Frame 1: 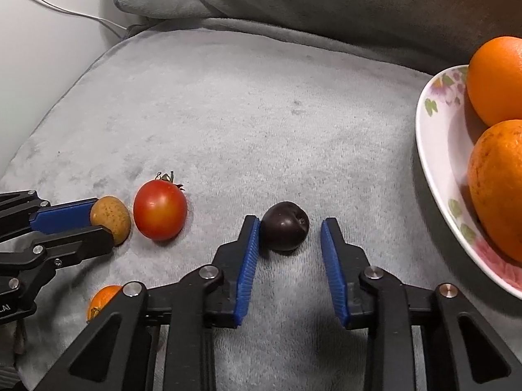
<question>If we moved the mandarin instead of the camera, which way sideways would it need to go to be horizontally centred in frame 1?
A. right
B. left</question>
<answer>B.</answer>
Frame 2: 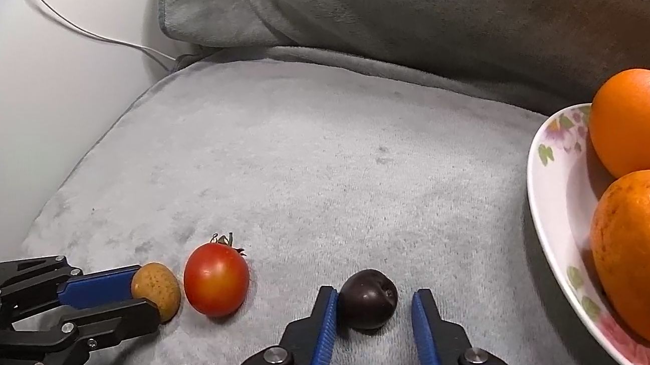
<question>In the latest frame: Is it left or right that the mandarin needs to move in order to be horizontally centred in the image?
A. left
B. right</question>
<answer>A.</answer>
